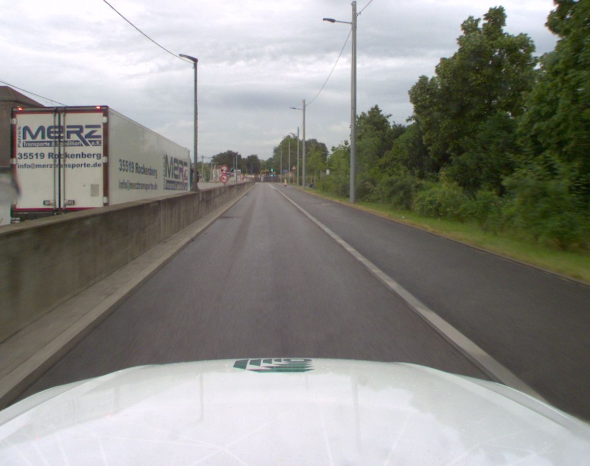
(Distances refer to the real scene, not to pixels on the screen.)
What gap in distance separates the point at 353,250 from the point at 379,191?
17927 millimetres

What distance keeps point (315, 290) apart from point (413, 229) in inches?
274

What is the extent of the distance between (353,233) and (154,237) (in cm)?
487

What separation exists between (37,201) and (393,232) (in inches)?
350

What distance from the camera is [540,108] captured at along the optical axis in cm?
1748

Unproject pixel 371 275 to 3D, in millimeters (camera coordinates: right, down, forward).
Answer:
(1131, 606, 7447)

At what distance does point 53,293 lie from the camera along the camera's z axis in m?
5.22

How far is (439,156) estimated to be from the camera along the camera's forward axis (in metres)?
27.1

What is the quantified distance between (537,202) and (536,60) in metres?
15.3

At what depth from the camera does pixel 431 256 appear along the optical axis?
8.62 m

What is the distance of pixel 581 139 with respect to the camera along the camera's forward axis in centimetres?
1625

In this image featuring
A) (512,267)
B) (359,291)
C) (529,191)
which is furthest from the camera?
(529,191)

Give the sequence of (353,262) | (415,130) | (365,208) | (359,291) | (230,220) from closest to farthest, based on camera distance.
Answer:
(359,291) → (353,262) → (230,220) → (365,208) → (415,130)

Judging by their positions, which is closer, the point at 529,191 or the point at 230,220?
the point at 529,191

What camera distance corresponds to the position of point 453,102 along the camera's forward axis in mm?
24633

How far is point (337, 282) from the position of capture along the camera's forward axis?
7.03 m

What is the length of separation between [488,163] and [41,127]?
635 inches

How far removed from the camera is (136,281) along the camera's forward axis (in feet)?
21.5

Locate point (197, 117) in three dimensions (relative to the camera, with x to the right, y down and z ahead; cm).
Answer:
(-353, -408, 1654)

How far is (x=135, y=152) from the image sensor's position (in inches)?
583

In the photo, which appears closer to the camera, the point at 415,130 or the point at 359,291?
the point at 359,291

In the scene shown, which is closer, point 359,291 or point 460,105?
point 359,291

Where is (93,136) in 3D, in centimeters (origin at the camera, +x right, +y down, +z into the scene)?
(-509, -241, 1149)
